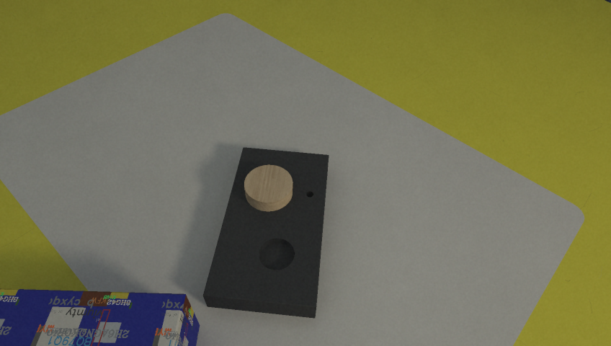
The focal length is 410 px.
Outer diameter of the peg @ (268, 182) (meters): 0.030
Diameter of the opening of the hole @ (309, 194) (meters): 0.005
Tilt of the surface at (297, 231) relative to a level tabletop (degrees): 0
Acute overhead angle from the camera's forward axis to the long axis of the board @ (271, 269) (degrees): 4
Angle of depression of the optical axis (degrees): 50
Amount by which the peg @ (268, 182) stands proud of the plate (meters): 0.009
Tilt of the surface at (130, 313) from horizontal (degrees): 0
